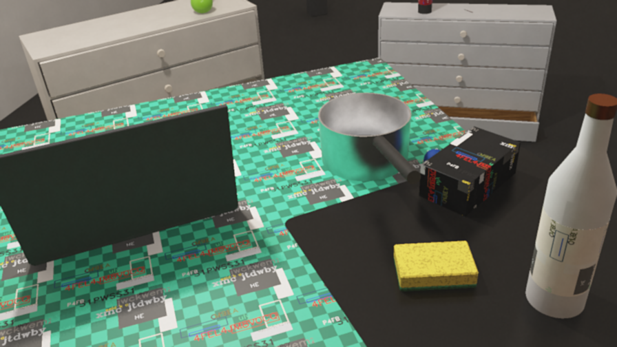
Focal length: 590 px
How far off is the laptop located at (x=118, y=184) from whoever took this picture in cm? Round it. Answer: 88
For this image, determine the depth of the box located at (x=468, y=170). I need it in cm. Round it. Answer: 96
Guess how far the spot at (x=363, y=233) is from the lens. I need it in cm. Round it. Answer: 94
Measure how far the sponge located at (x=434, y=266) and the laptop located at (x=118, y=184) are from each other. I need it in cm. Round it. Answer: 48
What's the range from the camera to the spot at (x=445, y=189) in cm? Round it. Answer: 97
